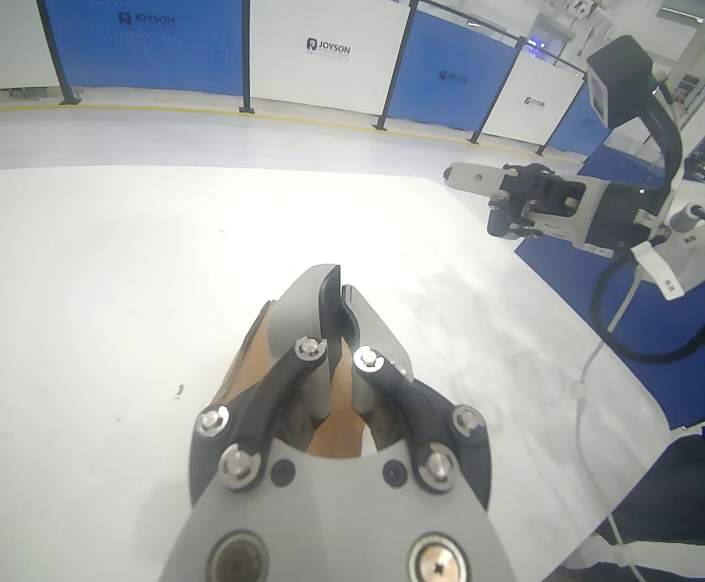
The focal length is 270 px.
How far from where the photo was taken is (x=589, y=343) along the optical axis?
1.131 feet

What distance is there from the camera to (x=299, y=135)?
2.412 meters

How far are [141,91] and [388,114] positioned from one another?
2504 mm

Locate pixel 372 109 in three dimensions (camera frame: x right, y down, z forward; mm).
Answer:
(325, -1992, 2853)

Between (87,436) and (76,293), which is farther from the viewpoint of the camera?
(76,293)

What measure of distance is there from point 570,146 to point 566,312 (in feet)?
17.463

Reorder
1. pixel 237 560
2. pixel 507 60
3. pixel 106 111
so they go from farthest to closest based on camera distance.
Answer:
pixel 507 60 → pixel 106 111 → pixel 237 560

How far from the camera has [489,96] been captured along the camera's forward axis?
3.022 metres

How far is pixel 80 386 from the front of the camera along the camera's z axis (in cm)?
18.8

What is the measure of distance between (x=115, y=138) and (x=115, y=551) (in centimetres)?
249.2

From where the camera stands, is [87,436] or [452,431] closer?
[452,431]

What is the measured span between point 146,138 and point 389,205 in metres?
2.222

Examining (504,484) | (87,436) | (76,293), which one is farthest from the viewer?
(76,293)

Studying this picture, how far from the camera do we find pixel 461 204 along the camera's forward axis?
1.813 feet

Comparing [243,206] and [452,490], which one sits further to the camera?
[243,206]

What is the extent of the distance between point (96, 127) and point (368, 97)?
8.056ft

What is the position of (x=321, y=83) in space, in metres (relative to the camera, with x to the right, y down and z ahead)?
(-0.205, -2.049, 2.537)

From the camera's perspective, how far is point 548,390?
0.277 meters

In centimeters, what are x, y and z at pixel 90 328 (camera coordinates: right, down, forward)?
(-22.1, 3.3, 21.9)

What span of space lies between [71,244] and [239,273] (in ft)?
0.614

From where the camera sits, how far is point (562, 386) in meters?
0.286

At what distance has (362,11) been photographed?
2.139 metres

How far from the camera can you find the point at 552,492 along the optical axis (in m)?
0.206
